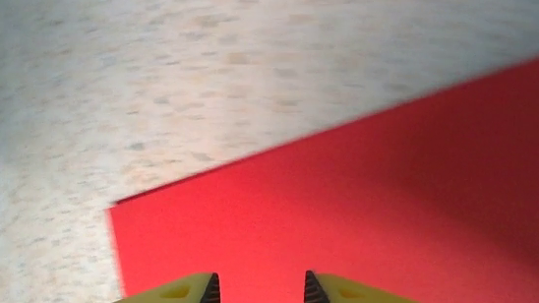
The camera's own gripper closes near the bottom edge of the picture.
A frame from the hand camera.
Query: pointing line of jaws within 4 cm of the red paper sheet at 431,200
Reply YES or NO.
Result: NO
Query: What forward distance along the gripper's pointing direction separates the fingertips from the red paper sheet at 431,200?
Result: 3.0 cm
